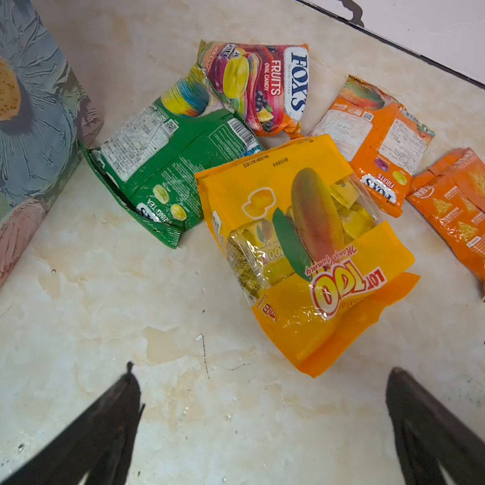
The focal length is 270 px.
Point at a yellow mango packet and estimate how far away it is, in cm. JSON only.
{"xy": [305, 235], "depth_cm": 22.4}
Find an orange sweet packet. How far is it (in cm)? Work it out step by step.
Pixel: (377, 142)
Endpoints: (326, 112), (415, 172)
Apparent span = √((415 − 326)² + (172 − 112)²) = 107 px
True span ≈ 12.2 cm
Depth = focal length × true span / apparent span = 270 × 12.2 / 107 = 30.8 cm
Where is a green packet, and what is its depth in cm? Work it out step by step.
Pixel: (157, 176)
Endpoints: (122, 206), (223, 107)
Apparent span = √((223 − 122)² + (206 − 107)²) = 141 px
True span ≈ 13.5 cm
Depth = focal length × true span / apparent span = 270 × 13.5 / 141 = 25.9 cm
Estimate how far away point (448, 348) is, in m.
0.272
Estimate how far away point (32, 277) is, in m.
0.241
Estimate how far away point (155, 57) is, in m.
0.347
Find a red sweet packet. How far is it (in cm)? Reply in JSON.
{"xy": [258, 83], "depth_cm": 30.7}
